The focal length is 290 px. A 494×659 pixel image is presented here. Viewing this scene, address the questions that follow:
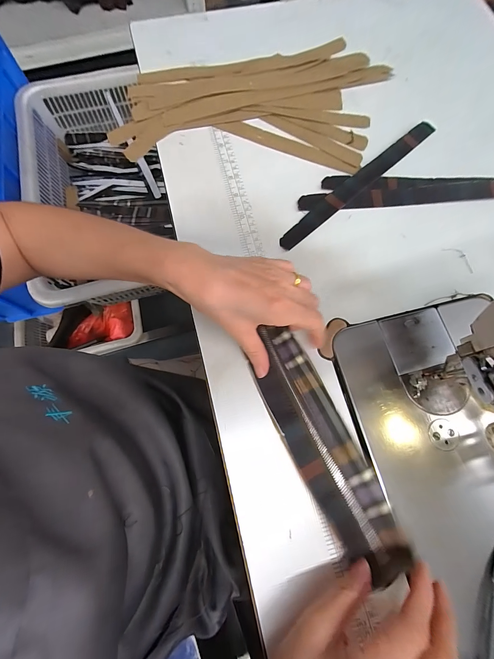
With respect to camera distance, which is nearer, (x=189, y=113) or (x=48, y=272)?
(x=48, y=272)

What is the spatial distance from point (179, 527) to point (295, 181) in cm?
40.0

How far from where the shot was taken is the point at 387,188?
1.099 ft

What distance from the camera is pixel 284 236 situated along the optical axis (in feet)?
1.040

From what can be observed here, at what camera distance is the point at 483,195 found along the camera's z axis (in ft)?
1.101

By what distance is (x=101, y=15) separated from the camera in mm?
1269

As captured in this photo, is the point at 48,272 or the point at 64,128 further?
the point at 64,128

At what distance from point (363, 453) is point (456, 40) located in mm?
555

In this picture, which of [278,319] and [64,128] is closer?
[278,319]

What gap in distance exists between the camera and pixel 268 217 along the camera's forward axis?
32.4 centimetres

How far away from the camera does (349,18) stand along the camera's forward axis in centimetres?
46.3

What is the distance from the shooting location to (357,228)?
0.321 m

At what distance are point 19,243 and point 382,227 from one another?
363mm

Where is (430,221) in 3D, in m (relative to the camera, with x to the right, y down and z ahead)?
(0.208, -0.123, 0.328)

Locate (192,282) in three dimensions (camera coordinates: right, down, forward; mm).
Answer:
(-42, -36, 220)

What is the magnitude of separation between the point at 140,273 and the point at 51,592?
0.197 metres

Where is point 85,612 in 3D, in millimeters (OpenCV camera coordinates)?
(-85, 148, 152)

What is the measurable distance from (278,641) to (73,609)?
0.459ft

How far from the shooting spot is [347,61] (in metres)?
0.395

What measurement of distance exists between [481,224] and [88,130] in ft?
2.397

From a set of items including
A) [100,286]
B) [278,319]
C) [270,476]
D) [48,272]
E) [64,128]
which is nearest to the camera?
[278,319]

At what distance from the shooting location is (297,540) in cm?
23.4

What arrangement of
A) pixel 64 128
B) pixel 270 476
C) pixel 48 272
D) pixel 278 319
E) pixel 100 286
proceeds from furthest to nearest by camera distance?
pixel 64 128 > pixel 100 286 > pixel 48 272 > pixel 270 476 > pixel 278 319
